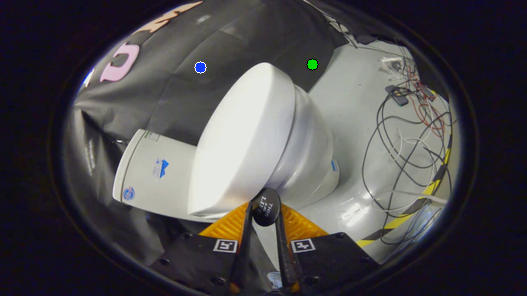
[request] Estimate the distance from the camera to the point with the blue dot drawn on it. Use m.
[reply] 0.364 metres
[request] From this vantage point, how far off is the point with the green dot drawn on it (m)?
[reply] 0.482 metres
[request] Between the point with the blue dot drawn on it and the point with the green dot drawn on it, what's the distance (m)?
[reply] 0.495 metres
